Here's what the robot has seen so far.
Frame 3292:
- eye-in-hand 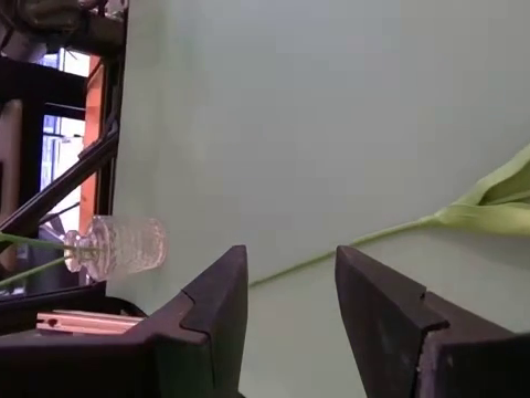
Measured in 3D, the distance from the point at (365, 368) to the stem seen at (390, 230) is 17 cm.
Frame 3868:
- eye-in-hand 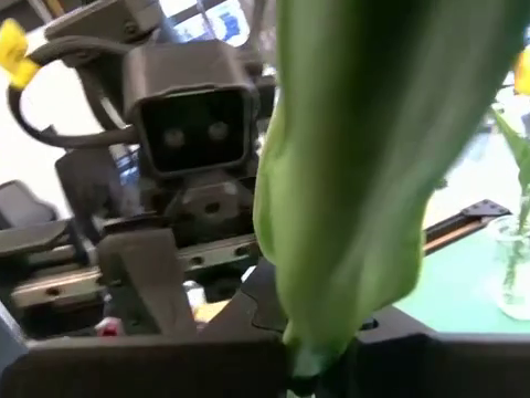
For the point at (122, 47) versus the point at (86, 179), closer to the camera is the point at (122, 47).
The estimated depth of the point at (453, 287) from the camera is 55 cm.
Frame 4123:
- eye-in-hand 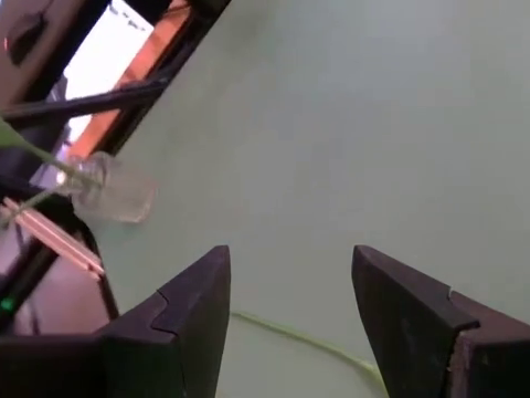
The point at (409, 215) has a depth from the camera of 27 cm.
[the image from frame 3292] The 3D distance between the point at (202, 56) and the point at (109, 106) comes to 21 cm.
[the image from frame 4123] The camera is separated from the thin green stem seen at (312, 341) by 28 cm.
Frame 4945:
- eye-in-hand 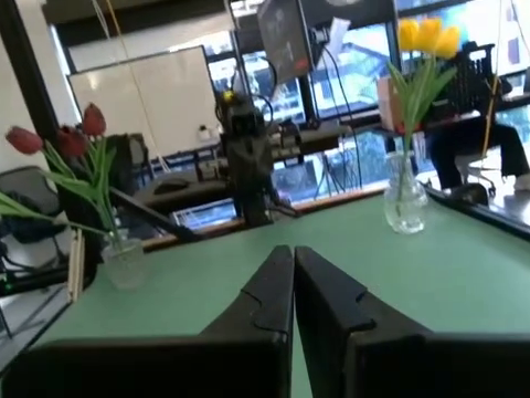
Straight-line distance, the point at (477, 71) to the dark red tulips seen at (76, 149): 247 cm.
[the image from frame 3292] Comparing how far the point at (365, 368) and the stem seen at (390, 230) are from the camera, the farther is the stem seen at (390, 230).
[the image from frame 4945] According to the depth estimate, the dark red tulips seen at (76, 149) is 47 cm from the camera.
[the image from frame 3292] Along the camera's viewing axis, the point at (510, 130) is 20 cm out.
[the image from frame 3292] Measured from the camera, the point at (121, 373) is 3 cm away.
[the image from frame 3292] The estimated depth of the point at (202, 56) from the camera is 38 cm.
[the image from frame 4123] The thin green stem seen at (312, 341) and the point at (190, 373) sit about 24 cm from each other.
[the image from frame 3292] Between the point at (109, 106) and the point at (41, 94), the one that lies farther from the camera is the point at (41, 94).
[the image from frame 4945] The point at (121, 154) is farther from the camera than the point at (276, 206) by 156 cm.
